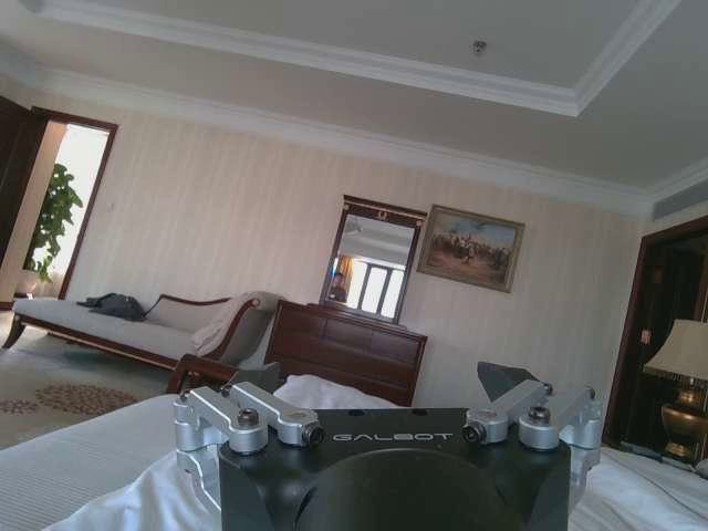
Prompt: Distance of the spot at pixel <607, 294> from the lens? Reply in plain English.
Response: The camera is separated from the spot at pixel <607, 294> by 3.588 m.

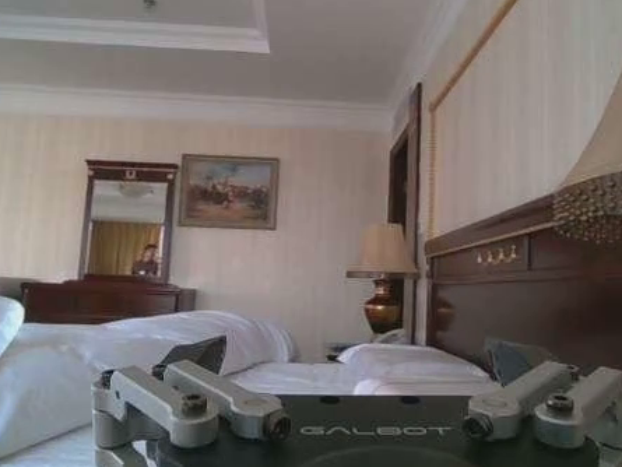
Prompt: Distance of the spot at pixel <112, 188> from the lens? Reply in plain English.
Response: The camera is separated from the spot at pixel <112, 188> by 4.521 m.

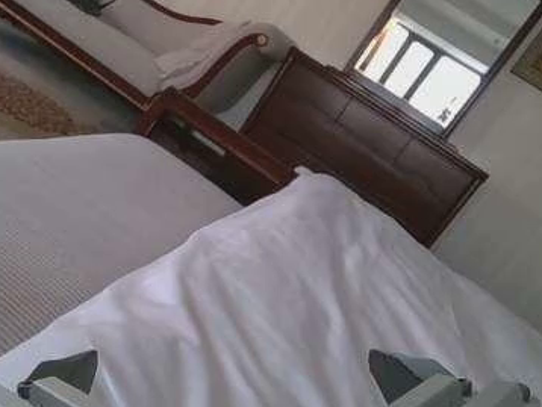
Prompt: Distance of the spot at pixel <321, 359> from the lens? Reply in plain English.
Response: The camera is separated from the spot at pixel <321, 359> by 0.614 m.

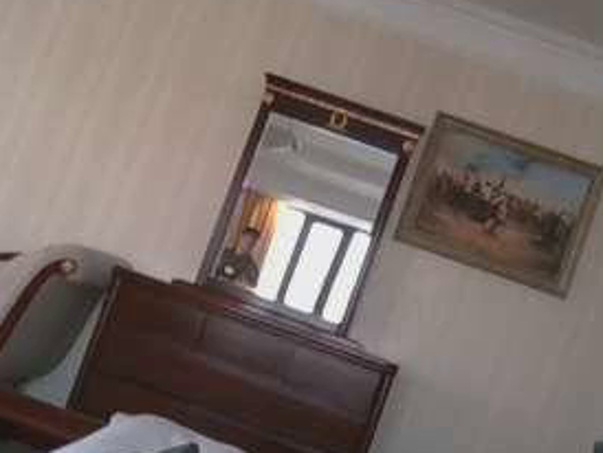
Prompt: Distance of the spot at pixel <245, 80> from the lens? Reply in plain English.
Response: The camera is separated from the spot at pixel <245, 80> by 3.936 m.

